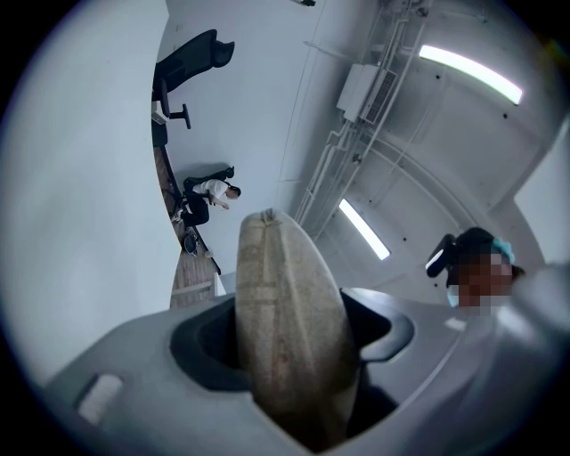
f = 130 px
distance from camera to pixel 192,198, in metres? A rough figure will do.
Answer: Maybe 1.66 m.
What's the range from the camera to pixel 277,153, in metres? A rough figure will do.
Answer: Looks like 2.28 m.
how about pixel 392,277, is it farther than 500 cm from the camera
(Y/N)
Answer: N
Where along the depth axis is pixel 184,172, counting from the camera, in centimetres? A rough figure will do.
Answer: That's 175 cm.
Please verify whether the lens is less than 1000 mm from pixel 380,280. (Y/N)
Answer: N
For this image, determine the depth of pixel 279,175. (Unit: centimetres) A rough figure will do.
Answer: Somewhere near 265 cm.
